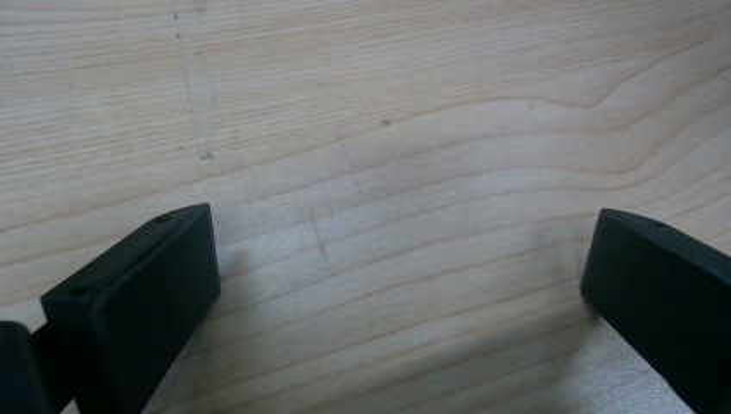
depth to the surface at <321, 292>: 9.8 centimetres
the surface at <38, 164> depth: 11.2 centimetres
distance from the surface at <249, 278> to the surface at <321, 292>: 2.0 centimetres
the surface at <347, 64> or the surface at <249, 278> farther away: The surface at <347, 64>
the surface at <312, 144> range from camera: 11.6 centimetres
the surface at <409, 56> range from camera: 13.1 centimetres
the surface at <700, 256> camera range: 6.4 centimetres
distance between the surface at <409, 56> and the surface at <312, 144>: 4.8 centimetres
